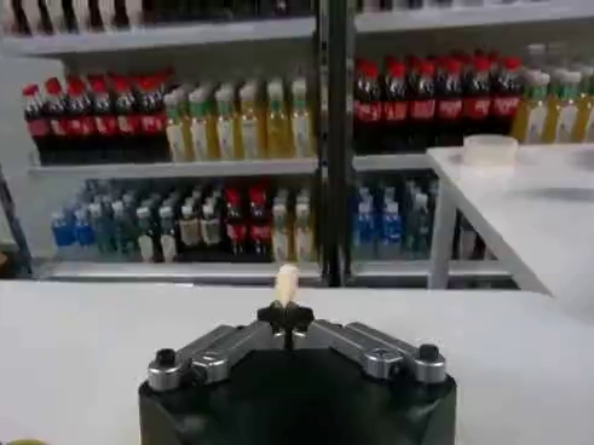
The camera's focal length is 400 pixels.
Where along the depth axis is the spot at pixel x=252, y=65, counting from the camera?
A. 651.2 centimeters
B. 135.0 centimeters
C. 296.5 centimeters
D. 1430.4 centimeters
B
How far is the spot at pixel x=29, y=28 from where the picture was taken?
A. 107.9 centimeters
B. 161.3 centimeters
A
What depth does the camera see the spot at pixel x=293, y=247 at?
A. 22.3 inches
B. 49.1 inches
B
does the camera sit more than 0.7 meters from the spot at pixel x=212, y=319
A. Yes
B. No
B
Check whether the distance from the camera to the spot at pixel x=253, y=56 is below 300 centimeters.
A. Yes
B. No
A
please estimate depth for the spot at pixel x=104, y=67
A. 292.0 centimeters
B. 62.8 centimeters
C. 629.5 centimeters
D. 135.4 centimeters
D
